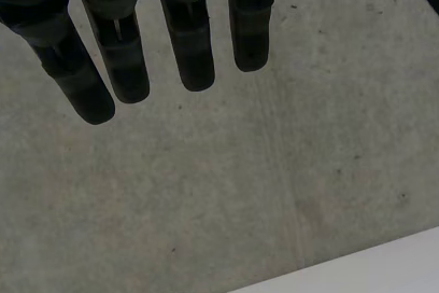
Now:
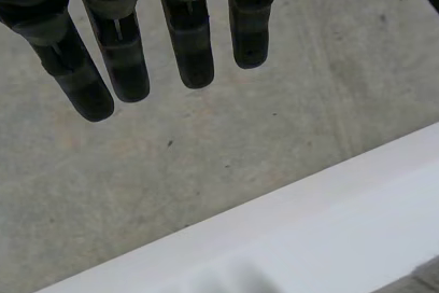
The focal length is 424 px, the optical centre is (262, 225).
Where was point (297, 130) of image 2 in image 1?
[266, 246]
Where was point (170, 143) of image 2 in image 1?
[173, 250]
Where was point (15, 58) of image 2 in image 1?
[76, 190]
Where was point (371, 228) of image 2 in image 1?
out of view
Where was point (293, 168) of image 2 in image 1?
[260, 272]
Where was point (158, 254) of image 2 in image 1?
out of view
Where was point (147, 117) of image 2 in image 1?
[160, 232]
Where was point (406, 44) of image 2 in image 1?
[355, 190]
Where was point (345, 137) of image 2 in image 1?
[301, 253]
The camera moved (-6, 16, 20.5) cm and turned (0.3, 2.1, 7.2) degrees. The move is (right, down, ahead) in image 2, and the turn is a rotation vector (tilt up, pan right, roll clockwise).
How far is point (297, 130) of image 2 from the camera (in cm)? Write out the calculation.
Match in image 1: (266, 246)
Lens distortion: small
With the camera's turn undone = (266, 246) rotated by (-0.3, -2.1, -7.2) degrees = (253, 249)
Disparity in y = 249 − 130 = 119 px
Pixels from centre = 249 − 225 = 24 px
Depth = (focal length × move down − pixels from centre × move ahead) / disparity = (424 × 16 − 24 × 20.5) / 119 = (6784 − 492) / 119 = 6292 / 119 = 52.9 cm
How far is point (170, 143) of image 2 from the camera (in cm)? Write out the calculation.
Match in image 1: (173, 250)
Lens distortion: small
With the camera's turn undone = (173, 250) rotated by (-0.3, -2.1, -7.2) degrees = (161, 264)
Disparity in y = 264 − 143 = 121 px
Pixels from centre = 264 − 225 = 39 px
Depth = (focal length × move down − pixels from centre × move ahead) / disparity = (424 × 16 − 39 × 20.5) / 121 = (6784 − 799.5) / 121 = 5984.5 / 121 = 49.5 cm
